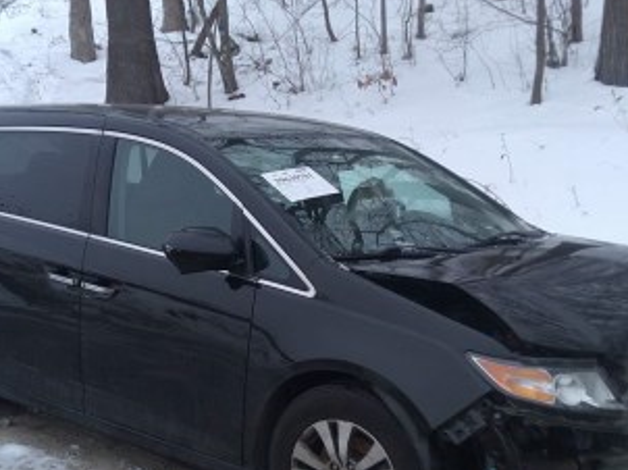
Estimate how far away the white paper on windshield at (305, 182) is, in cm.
449.6
